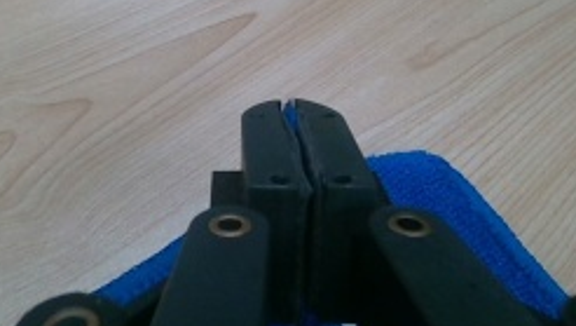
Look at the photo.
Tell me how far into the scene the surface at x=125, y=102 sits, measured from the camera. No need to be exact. roughly 16 cm
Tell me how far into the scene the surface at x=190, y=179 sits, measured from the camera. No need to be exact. roughly 16 cm
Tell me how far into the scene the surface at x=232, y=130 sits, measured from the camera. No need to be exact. roughly 17 cm
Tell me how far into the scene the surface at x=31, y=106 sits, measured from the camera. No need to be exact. roughly 15 cm
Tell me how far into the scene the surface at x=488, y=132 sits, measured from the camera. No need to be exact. roughly 19 cm
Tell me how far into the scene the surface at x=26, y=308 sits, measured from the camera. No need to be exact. roughly 13 cm
